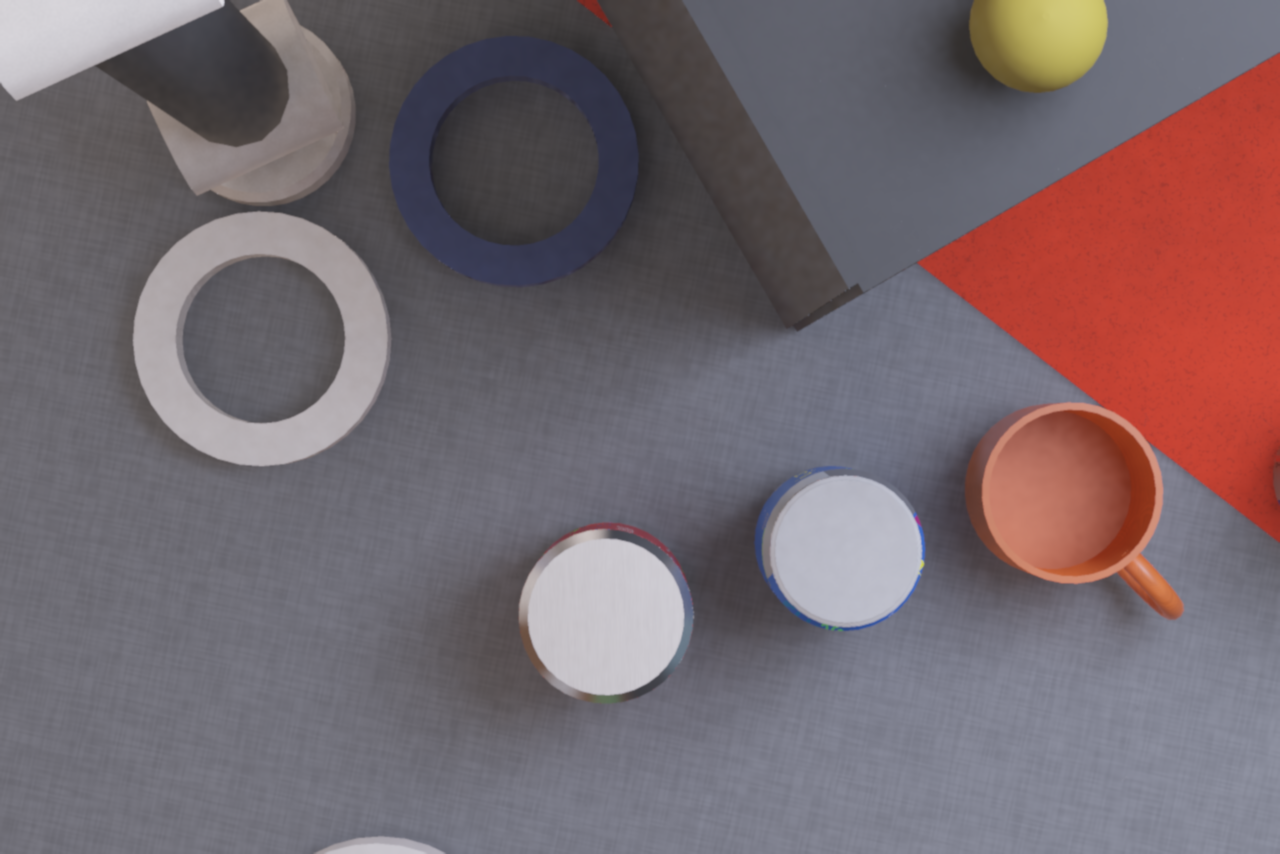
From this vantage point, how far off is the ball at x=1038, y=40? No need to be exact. 1.1 m
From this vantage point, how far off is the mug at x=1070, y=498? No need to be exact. 1.6 m
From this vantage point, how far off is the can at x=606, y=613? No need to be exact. 1.5 m
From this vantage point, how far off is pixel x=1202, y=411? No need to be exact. 1.6 m
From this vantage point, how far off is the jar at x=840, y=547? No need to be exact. 1.5 m
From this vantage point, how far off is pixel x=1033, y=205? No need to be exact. 1.6 m
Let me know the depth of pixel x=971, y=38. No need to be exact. 1.1 m
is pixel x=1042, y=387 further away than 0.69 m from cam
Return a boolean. true
